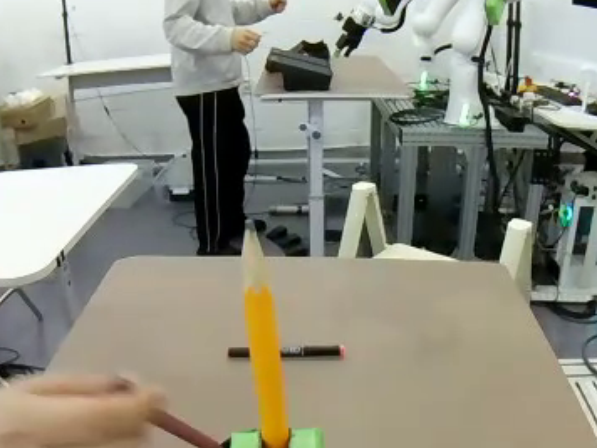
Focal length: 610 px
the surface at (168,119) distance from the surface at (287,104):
0.8 m
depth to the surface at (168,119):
4.2 m
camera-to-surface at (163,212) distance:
3.8 m
